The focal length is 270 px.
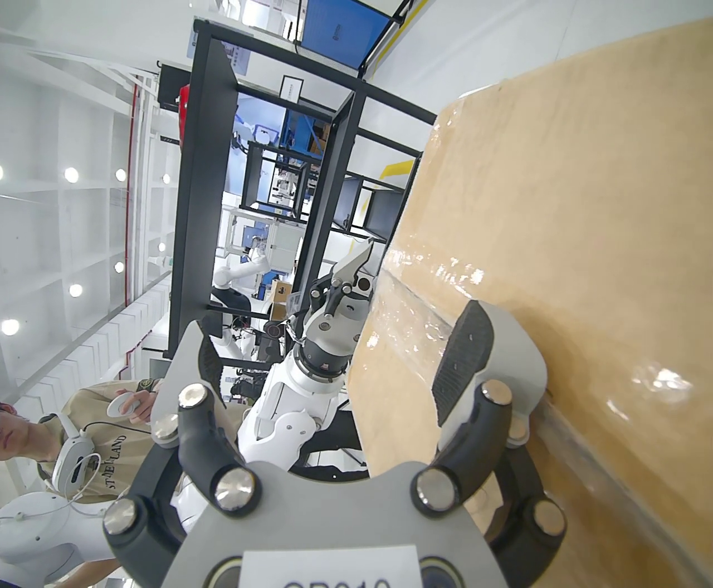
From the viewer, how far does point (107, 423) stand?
0.732 meters

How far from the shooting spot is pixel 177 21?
2.588 metres

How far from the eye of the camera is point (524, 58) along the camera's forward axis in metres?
1.011

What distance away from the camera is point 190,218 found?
2.148ft

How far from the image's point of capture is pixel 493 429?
6.6cm

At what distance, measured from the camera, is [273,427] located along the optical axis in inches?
12.50

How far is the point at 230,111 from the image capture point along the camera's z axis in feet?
2.422

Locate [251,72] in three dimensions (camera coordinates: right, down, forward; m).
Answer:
(-1.056, -2.430, 2.780)

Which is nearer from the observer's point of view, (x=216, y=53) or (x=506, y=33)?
(x=216, y=53)

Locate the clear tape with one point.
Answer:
[439,278]

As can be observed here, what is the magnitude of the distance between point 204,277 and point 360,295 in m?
0.771

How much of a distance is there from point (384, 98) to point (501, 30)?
1.184m

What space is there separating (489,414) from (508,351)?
22 mm

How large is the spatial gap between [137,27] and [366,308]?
14.341 ft

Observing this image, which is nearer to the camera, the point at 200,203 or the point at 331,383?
the point at 331,383

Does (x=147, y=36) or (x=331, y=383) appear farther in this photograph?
(x=147, y=36)

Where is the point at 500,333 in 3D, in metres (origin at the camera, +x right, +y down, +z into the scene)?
(0.048, 0.012, 0.085)

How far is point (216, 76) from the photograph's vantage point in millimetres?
592
